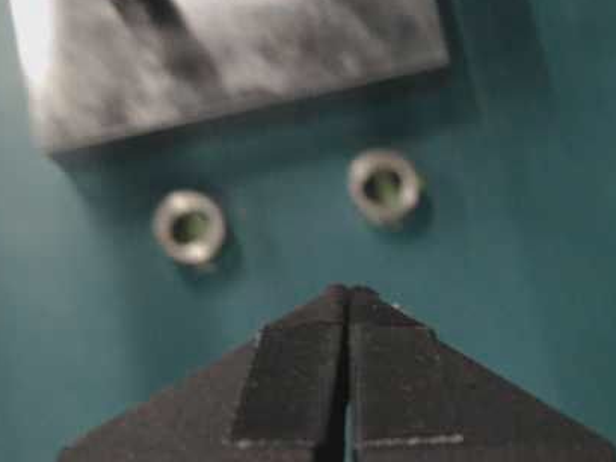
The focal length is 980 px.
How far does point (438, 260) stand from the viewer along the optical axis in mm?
357

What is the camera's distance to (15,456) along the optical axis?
1.160 feet

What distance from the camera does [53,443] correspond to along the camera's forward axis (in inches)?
13.92

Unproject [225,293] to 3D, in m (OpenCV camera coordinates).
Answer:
(-0.030, 0.023, 0.362)

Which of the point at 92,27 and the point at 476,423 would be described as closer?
the point at 476,423

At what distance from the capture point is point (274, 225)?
14.47 inches

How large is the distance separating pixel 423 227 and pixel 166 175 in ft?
0.325

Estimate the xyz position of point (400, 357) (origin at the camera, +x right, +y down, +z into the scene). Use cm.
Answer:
(1.1, 1.5, 11.5)

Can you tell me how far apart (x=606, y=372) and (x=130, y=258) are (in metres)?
0.178

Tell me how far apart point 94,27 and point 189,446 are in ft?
1.008

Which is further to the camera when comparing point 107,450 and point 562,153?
point 562,153

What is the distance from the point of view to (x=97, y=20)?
375 mm

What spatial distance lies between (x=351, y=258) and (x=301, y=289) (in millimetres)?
21

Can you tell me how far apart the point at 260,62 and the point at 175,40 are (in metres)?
0.033

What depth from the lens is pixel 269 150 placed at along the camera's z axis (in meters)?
0.376

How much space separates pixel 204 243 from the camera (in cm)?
36.4

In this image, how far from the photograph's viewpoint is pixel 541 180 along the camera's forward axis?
36.1 cm

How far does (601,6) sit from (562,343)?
13.3cm

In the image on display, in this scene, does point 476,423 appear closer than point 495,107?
Yes

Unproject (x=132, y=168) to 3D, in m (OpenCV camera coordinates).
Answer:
(-0.067, -0.024, 0.380)

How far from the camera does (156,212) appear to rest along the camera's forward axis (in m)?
0.374
